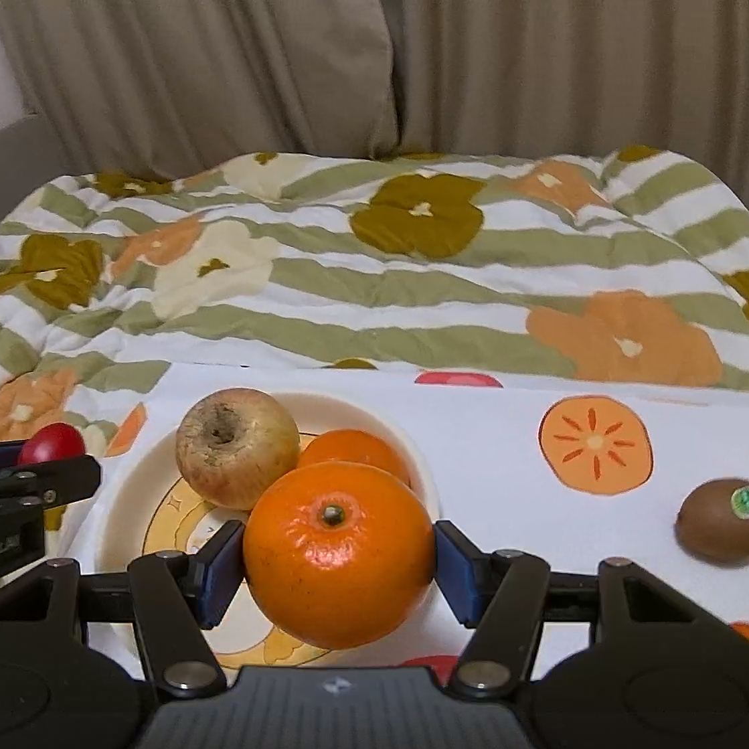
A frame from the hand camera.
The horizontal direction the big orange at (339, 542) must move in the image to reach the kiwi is right.
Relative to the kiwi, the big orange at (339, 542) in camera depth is closer.
